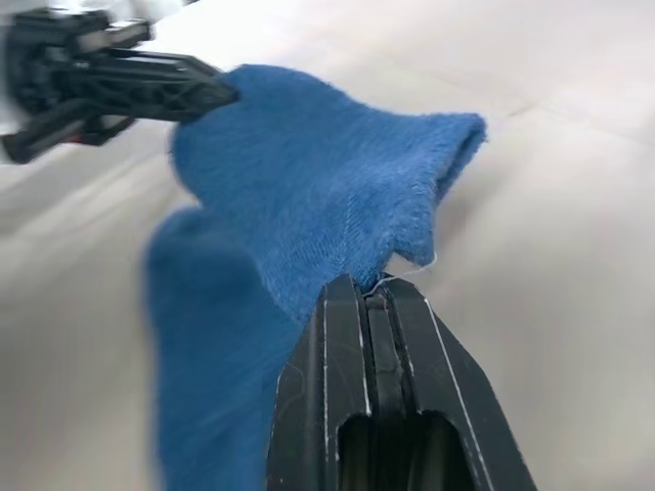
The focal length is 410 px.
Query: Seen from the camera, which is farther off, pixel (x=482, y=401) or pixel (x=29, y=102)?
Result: Pixel (x=29, y=102)
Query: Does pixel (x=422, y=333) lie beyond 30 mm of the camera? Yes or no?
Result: Yes
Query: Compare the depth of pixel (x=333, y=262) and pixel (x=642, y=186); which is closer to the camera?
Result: Pixel (x=333, y=262)
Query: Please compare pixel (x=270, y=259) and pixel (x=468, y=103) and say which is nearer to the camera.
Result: Pixel (x=270, y=259)
